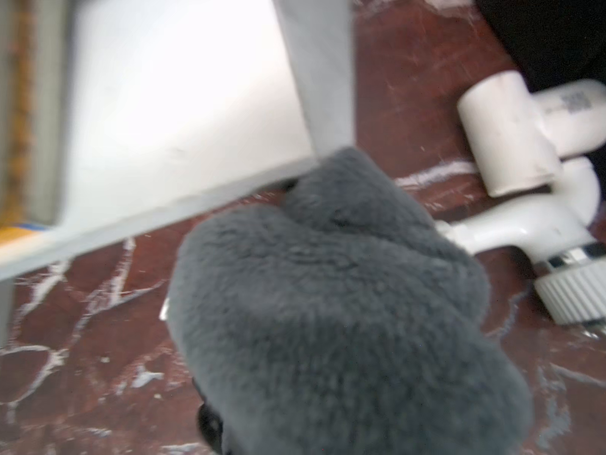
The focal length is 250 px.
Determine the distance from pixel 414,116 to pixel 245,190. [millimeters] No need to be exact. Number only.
176
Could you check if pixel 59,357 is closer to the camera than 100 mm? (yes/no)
no
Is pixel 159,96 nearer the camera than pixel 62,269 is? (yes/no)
yes
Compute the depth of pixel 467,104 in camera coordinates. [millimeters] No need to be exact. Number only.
167
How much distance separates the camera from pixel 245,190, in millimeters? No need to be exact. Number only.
80
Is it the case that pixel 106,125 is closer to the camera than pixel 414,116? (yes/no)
yes
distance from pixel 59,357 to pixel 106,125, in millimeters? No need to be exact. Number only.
227
